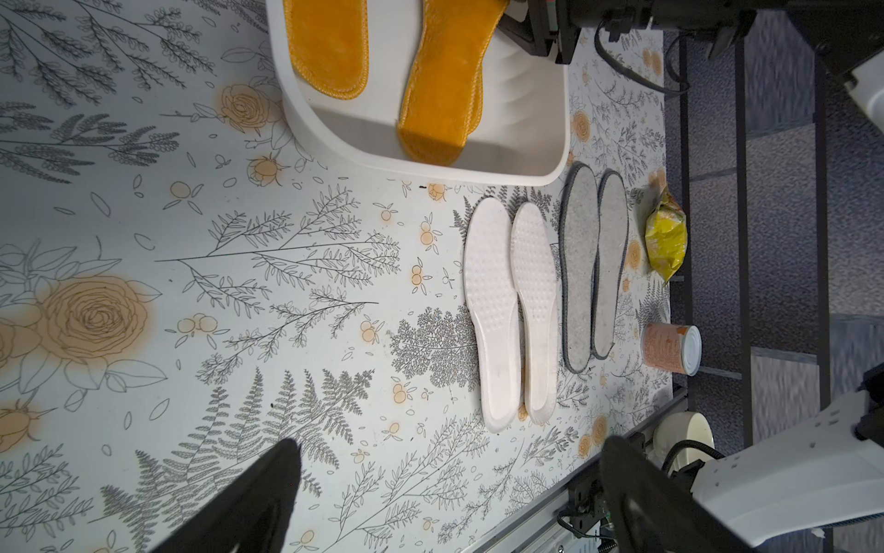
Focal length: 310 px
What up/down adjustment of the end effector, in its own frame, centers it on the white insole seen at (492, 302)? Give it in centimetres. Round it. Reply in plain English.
The gripper's vertical error to the white insole seen at (492, 302), expressed in its own frame, is 8 centimetres down.
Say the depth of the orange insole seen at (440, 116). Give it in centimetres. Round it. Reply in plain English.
The orange insole seen at (440, 116) lies at roughly 28 centimetres from the camera.
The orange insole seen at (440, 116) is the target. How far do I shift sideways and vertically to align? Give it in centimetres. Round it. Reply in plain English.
For the TCP to aim directly at the orange insole seen at (440, 116), the required in-plane correction is 1 centimetre left and 8 centimetres up.
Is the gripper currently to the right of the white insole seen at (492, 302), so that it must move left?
No.
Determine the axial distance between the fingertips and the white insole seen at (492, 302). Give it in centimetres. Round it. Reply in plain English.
Depth-wise, along the approach, the white insole seen at (492, 302) lies in front of the fingers by 21 centimetres.
